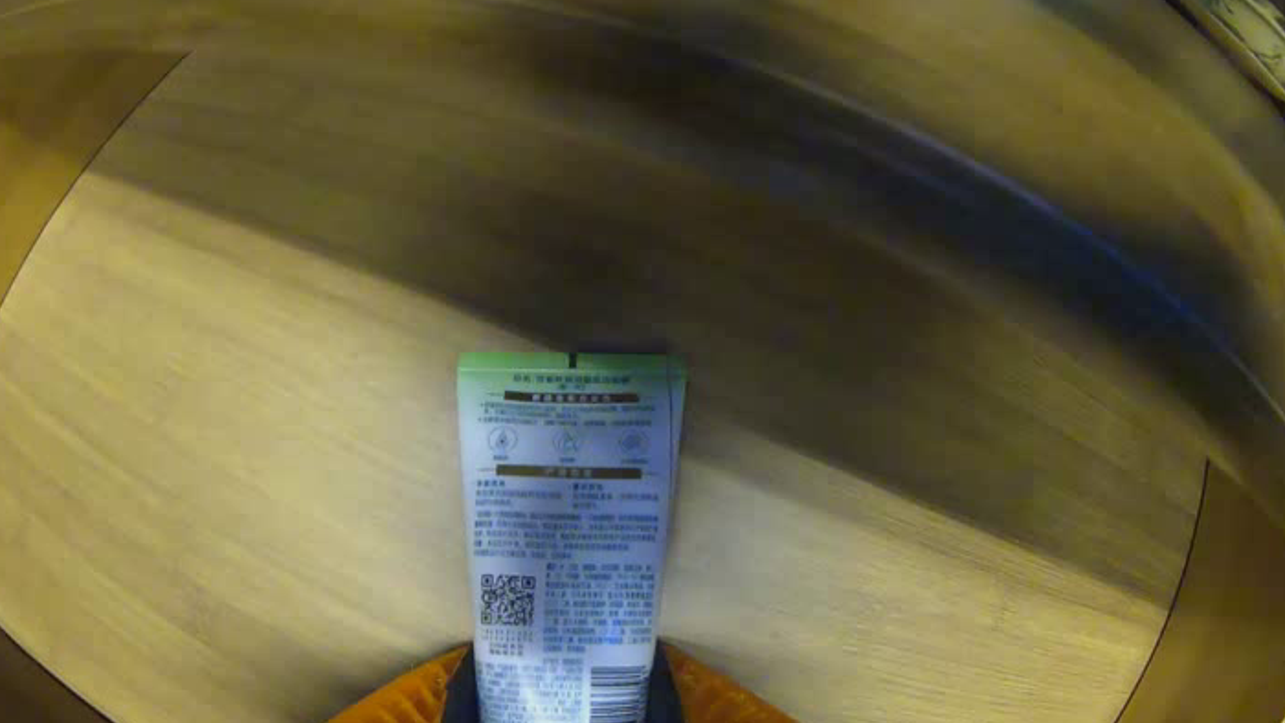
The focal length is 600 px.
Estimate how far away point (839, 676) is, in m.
0.140
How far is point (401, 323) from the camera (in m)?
0.152
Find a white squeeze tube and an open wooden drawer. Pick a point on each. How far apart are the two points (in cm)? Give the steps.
White squeeze tube: at (564, 580), depth ≈ 13.2 cm
Open wooden drawer: at (162, 472), depth ≈ 14.4 cm
Offset across the image ≈ 12.0 cm
Depth offset = 14.4 - 13.2 = 1.2 cm
Distance = √(offset across the image² + depth offset²) = √(12.0² + 1.2²) = 12.1 cm
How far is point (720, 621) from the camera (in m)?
0.142
